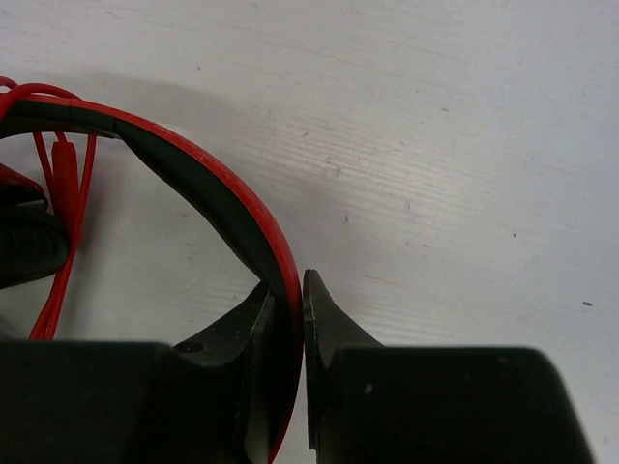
Q: Which is closest to the camera between the spot at (244, 274) and the black-and-red headband at (208, 193)?
A: The black-and-red headband at (208, 193)
Q: Which is closest to the camera between the spot at (422, 263) and the spot at (135, 135)?
A: The spot at (135, 135)
Q: Distance of the spot at (108, 242) from camera < 38cm?
A: Yes
Q: At what distance from the camera does the spot at (596, 152) appear in centimetres?
A: Approx. 17.7cm
Q: what depth is the spot at (424, 118) at
Answer in centimetres.
A: Approx. 17.5cm
Q: Tell me the distance from the viewpoint to the spot at (325, 149). Answer in centimetres.
A: Approx. 17.7cm
Q: I need the actual distance from the black-and-red headband at (208, 193) to the spot at (108, 242), not the on-screen one. Answer in centimetres.
A: Approx. 9.7cm
